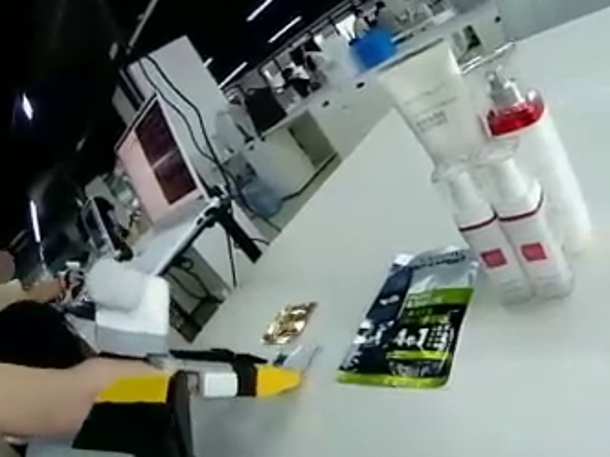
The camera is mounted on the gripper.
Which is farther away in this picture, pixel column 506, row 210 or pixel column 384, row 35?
Pixel column 384, row 35 is the farther one.
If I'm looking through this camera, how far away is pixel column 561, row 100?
I'd say 17 inches.
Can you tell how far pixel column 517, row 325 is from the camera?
The camera is 9 inches from pixel column 517, row 325.
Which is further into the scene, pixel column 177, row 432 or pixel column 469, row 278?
That's pixel column 469, row 278.
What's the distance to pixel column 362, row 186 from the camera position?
Its depth is about 27 inches.
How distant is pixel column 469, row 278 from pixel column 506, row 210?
Best guess: 5 inches.
